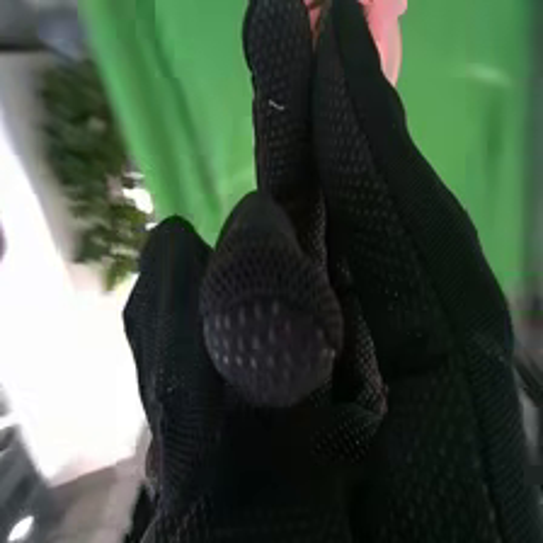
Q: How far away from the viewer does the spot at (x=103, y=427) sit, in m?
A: 2.697 m
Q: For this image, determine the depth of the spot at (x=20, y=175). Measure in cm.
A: 216.7 cm
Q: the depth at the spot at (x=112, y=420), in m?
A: 2.696 m
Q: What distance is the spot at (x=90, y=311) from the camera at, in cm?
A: 246.8 cm
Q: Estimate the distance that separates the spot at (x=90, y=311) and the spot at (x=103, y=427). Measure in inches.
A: 27.9 in
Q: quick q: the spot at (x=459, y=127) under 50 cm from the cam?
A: no
